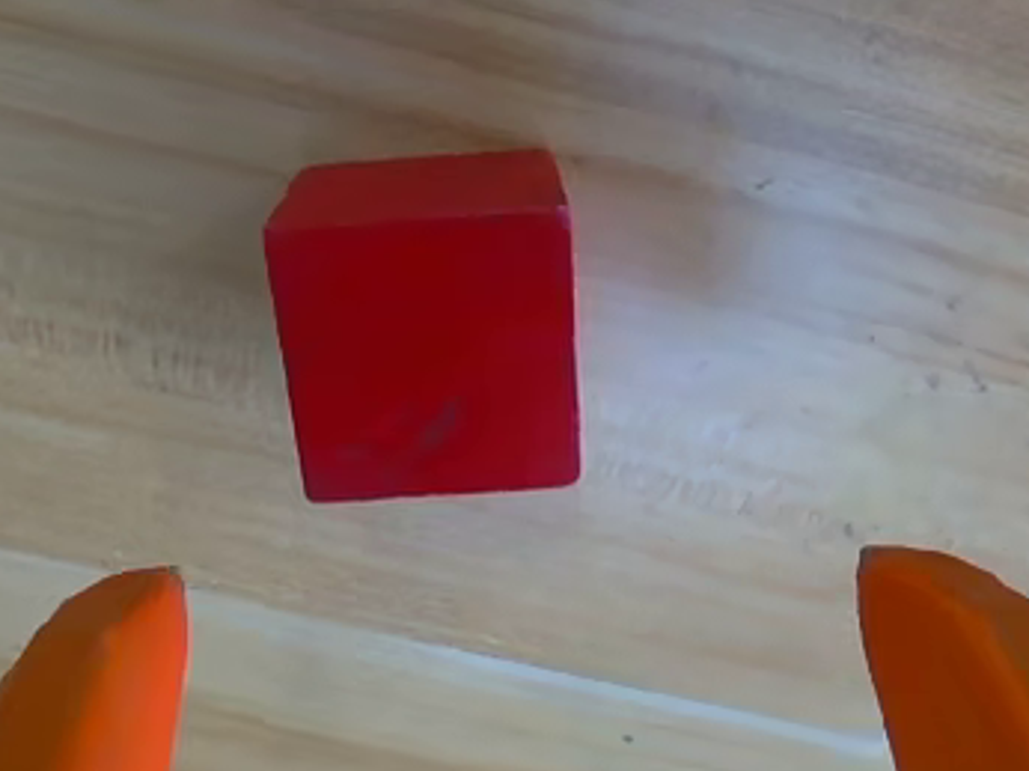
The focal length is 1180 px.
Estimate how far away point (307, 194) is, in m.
0.167
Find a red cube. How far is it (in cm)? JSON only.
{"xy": [429, 328], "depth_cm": 15.5}
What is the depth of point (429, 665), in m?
0.231
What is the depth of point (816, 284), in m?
0.193
